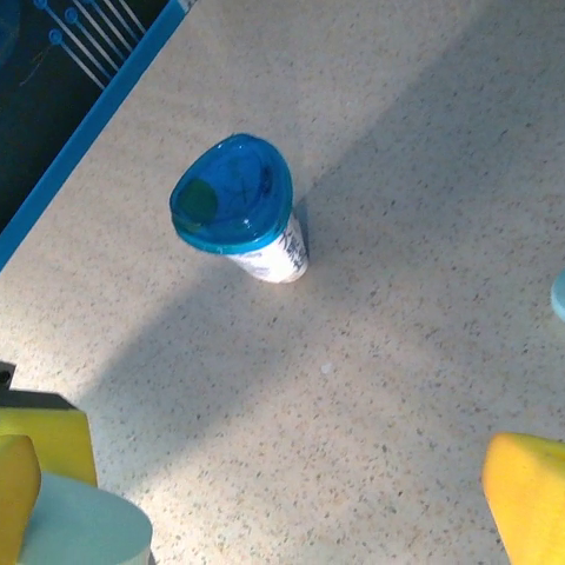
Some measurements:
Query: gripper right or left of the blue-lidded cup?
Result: right
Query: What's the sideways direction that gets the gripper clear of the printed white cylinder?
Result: left
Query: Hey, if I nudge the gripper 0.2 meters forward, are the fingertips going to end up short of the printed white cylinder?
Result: yes
